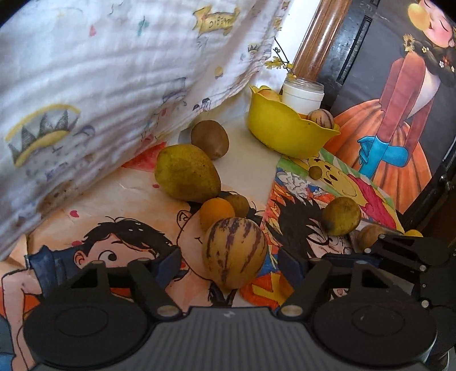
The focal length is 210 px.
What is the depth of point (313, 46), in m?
0.404
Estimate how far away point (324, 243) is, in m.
0.245
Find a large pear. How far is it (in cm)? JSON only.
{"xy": [187, 172], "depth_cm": 18.5}
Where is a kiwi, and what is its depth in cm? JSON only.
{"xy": [210, 139], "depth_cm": 27.5}
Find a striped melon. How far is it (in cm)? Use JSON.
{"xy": [234, 252], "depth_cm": 13.2}
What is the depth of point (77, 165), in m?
0.090
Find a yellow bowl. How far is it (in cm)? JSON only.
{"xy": [288, 134], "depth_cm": 35.4}
